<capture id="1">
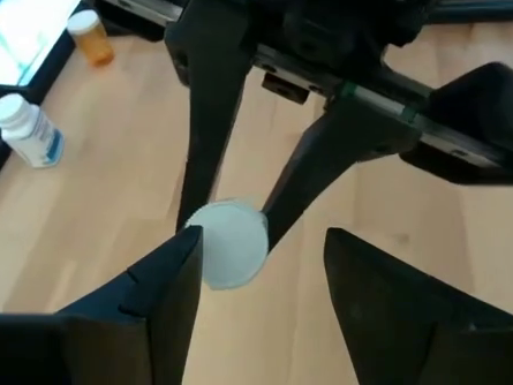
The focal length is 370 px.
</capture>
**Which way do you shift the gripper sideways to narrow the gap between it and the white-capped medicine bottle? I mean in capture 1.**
Left

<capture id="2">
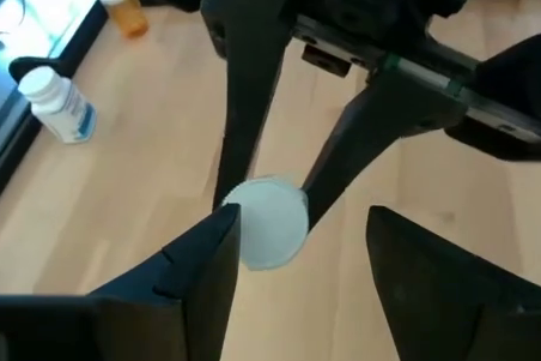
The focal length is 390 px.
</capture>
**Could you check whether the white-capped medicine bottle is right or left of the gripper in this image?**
Left

